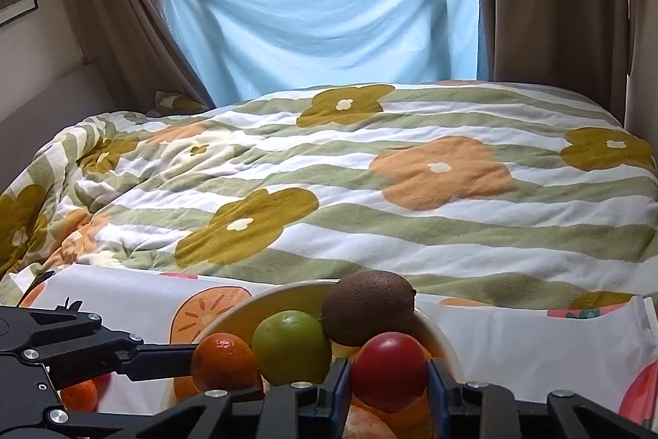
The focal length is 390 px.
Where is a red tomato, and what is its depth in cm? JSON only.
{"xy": [390, 365], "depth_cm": 13.4}
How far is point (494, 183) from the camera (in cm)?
72.5
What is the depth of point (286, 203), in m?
0.752
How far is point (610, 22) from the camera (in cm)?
90.2
